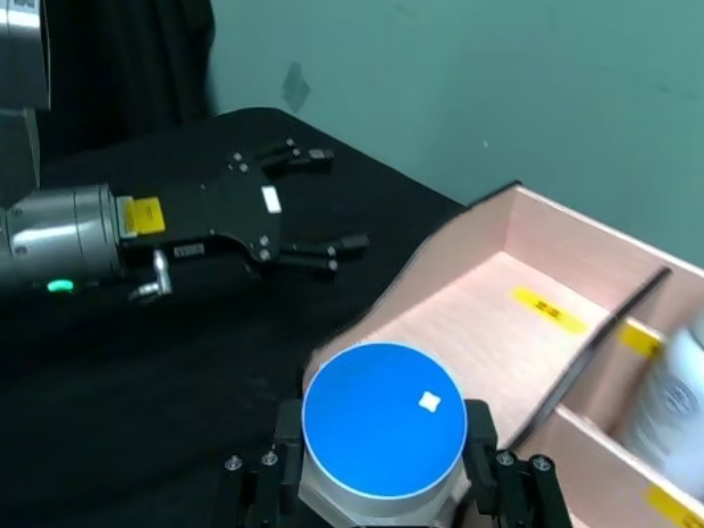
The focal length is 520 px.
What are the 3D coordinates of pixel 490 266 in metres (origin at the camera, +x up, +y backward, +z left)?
(-0.002, -0.367, -0.098)

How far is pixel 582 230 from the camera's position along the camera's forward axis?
1.059 feet

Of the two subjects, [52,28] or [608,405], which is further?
[52,28]

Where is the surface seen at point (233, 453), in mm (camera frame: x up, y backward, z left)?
(-124, -344, 78)

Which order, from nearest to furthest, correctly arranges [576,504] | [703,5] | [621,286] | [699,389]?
[699,389]
[576,504]
[621,286]
[703,5]

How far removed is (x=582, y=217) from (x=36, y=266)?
320mm

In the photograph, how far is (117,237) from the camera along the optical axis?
297mm

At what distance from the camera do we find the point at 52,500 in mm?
319

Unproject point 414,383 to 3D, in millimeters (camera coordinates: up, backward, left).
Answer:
(-35, -154, -19)

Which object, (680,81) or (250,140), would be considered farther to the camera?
(250,140)

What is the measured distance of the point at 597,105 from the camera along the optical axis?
433 mm

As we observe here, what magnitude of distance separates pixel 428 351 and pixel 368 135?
433mm

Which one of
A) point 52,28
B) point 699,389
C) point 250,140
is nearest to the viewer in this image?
point 699,389

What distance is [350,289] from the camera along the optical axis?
1.560ft

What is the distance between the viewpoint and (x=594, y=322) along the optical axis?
1.064 feet

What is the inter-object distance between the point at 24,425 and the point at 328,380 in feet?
1.021

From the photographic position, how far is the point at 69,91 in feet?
2.804

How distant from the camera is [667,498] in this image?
8.51 inches

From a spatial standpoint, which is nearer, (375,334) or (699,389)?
(699,389)

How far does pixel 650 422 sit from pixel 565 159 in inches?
12.22

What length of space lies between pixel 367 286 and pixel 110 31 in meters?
0.641

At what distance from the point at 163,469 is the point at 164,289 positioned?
124 millimetres

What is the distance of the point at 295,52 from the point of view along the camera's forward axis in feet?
2.361
